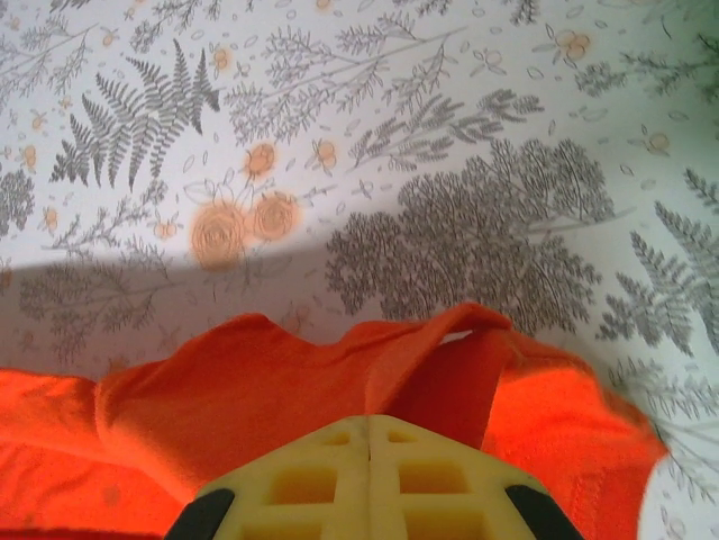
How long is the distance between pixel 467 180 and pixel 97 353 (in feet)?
0.91

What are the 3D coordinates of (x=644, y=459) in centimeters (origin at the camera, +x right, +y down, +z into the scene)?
(12.9, 8.7, 19.9)

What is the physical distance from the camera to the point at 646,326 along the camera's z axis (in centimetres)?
20.6

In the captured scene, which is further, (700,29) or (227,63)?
(227,63)

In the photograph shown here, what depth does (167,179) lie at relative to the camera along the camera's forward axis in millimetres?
301

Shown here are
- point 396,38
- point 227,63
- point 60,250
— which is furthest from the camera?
point 60,250

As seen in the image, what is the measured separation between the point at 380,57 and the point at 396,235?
0.11 meters

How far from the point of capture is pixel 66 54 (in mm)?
342

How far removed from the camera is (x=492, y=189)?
234 millimetres

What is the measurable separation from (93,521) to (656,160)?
15.81 inches

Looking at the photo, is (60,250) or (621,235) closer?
(621,235)

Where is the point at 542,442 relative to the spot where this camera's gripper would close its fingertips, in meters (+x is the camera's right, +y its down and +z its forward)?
(0.086, 0.048, 0.119)

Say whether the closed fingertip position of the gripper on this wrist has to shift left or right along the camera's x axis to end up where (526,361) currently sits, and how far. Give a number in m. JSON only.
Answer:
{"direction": "right", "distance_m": 0.069}

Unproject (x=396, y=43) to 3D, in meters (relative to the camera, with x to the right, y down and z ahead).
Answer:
(0.020, -0.134, 0.258)

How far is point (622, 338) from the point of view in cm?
20.9

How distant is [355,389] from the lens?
0.727 ft

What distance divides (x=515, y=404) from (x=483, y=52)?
0.19 meters

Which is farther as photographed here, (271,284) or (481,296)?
(271,284)

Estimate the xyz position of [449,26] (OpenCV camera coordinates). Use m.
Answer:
(0.050, -0.139, 0.249)

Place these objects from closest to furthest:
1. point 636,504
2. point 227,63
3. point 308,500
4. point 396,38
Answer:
point 308,500 → point 636,504 → point 396,38 → point 227,63

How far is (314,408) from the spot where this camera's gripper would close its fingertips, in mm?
129

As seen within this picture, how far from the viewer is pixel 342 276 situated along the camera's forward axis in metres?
0.26

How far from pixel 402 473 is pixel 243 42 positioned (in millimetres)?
301

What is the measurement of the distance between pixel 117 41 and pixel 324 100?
18.4 cm

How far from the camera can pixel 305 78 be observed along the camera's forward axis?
27.5 cm

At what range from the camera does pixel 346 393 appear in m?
0.22

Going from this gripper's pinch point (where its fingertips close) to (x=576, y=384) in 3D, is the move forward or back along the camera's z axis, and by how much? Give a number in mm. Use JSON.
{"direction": "forward", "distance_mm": 99}
